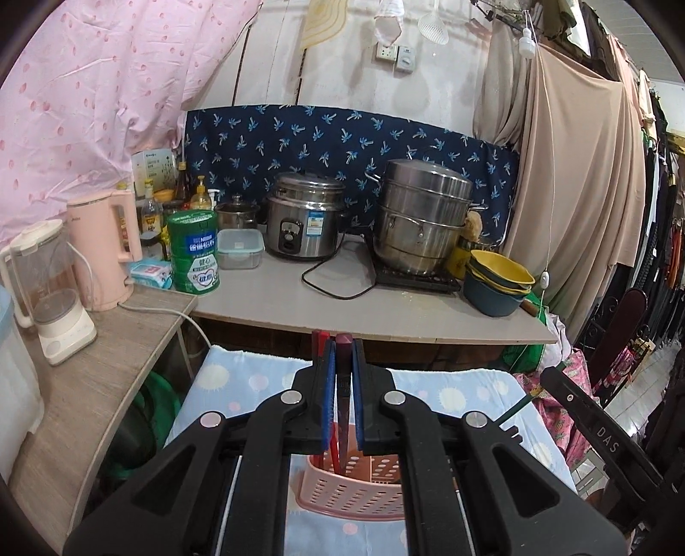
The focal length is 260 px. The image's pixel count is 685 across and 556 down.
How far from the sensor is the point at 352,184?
98.9 centimetres

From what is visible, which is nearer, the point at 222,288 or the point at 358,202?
the point at 222,288

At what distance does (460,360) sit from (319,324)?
1.727ft

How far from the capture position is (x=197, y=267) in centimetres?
53.4

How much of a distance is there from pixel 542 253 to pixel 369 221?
82.3 cm

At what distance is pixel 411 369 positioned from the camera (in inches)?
30.49

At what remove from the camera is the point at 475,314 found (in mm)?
711

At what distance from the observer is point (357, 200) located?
103.0cm

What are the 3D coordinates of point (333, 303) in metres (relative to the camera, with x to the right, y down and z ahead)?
(-0.023, 0.063, 0.643)

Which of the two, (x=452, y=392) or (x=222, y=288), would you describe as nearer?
(x=452, y=392)

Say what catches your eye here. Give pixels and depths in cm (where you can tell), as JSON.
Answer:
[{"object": "counter", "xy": [343, 308], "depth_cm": 63.2}, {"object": "dark red utensil handle", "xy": [343, 381]}, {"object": "pink perforated basket", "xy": [351, 492], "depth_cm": 18.7}, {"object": "rice cooker", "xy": [306, 223], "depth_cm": 74.9}]

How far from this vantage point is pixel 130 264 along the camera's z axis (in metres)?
0.552

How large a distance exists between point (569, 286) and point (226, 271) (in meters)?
1.475

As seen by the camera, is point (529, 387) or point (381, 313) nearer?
point (381, 313)

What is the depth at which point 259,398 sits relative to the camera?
0.376m

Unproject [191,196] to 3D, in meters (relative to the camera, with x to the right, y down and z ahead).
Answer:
(-0.554, -0.297, 0.816)

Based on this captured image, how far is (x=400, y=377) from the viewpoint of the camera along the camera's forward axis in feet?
1.590

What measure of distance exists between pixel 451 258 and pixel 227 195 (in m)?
0.946
